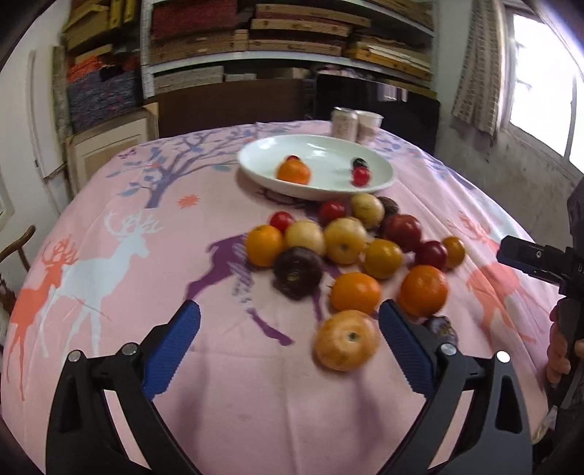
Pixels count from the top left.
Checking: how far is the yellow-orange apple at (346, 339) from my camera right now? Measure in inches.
The distance from the camera to the yellow-orange apple at (346, 339) is 5.1 in.
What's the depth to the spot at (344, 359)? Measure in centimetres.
The spot at (344, 359) has a depth from the camera of 12.3 cm.
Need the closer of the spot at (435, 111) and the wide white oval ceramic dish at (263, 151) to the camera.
In the comparison between the spot at (435, 111) and the wide white oval ceramic dish at (263, 151), the closer to the camera is the wide white oval ceramic dish at (263, 151).
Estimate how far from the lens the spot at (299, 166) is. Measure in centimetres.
The z-distance from the camera to the spot at (299, 166) is 27.9 cm.
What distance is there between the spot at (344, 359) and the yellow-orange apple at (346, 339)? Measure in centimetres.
The straight-line distance between the spot at (344, 359) and the yellow-orange apple at (346, 339) is 1.3 cm.
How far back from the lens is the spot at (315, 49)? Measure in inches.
Looking through the camera, the spot at (315, 49) is about 36.0 in away.
